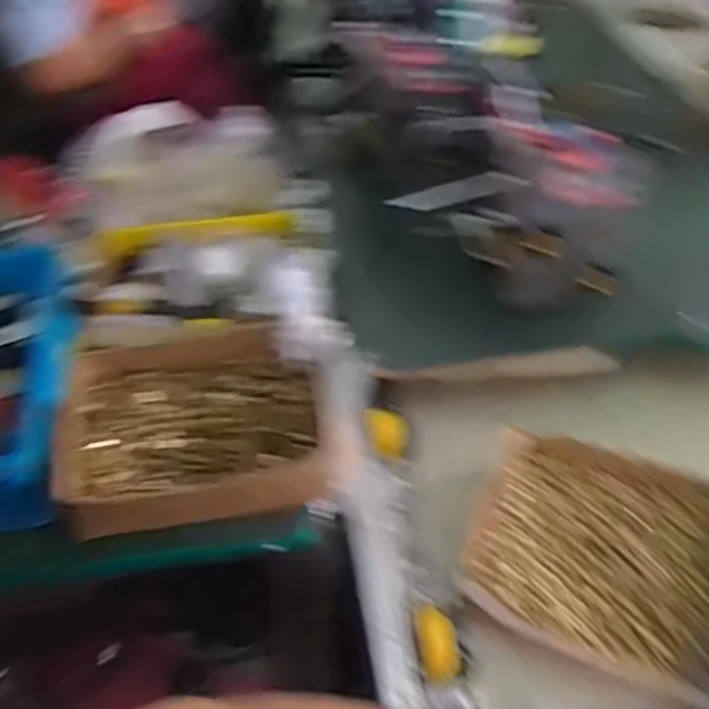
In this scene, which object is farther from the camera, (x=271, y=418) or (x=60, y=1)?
(x=60, y=1)

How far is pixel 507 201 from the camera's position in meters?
0.715

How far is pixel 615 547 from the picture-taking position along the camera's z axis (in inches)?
25.61

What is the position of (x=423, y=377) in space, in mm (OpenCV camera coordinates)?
(68, 23, 738)

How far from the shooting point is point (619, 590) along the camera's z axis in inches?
24.53

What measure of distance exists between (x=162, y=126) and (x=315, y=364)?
48.7 cm

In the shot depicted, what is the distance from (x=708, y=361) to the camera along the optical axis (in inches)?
30.19

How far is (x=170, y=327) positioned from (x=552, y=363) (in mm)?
374

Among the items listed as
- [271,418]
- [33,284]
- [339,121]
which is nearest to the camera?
[271,418]

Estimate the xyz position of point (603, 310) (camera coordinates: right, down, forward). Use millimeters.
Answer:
(256, -45, 767)

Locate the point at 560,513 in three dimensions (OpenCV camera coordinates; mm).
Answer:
(184, 142, 669)

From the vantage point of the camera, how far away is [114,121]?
97.4 centimetres

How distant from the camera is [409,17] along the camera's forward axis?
1099 mm

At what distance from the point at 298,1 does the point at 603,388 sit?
0.918m

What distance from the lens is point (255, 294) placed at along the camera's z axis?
723 mm

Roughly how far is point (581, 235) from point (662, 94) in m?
0.530

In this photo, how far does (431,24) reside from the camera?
1136 millimetres

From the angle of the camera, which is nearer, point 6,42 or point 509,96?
point 509,96

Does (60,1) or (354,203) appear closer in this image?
(354,203)

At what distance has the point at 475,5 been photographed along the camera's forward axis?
3.847 ft

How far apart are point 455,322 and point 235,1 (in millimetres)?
717

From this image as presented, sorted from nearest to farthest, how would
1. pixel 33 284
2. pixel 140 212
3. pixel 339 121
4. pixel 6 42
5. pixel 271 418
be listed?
pixel 271 418, pixel 33 284, pixel 140 212, pixel 339 121, pixel 6 42

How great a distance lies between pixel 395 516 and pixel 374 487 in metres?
0.031
